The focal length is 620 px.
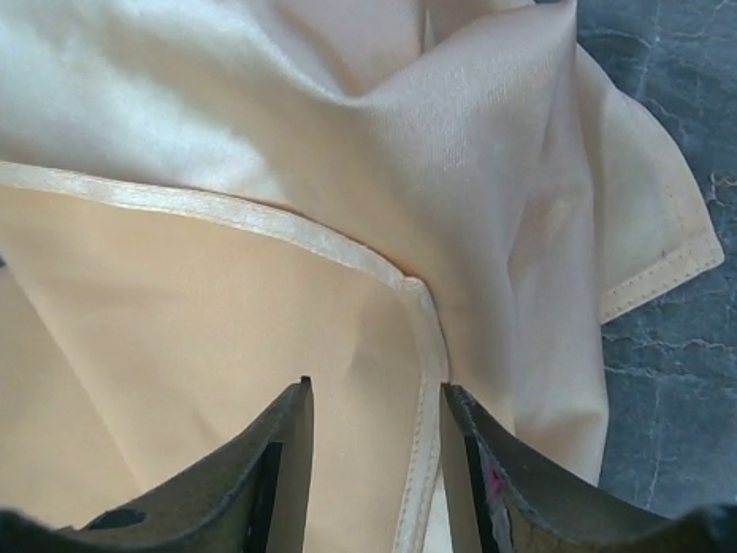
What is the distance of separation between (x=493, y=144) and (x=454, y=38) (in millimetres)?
29

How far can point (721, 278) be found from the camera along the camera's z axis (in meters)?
0.166

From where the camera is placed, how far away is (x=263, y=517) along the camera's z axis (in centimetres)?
8.6

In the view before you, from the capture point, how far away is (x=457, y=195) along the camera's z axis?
0.487 ft

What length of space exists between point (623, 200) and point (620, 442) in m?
0.070

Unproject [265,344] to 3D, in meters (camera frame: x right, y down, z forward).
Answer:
(-0.030, 0.020, 0.180)

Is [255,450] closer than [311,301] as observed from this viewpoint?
Yes

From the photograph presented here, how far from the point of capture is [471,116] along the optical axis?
0.146m

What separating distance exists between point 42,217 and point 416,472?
12.9 cm

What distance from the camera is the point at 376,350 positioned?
0.558ft

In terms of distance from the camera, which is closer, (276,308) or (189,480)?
(189,480)

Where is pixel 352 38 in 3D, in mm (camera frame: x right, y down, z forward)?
(-4, -62, 166)

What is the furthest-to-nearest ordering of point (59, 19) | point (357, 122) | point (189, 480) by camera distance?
1. point (59, 19)
2. point (357, 122)
3. point (189, 480)

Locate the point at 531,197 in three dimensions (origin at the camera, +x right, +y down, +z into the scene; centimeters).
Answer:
(4.2, -2.0, 16.0)

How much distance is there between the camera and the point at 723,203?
16.4 cm

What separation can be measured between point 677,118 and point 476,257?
0.221ft

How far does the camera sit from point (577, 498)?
7.9 centimetres

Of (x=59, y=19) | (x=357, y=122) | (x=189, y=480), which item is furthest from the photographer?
(x=59, y=19)

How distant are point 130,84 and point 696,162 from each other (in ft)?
0.503

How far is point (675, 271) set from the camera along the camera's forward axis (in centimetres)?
16.3

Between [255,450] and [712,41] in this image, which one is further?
[712,41]

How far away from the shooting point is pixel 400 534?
0.173m

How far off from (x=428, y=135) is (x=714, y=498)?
0.134 m
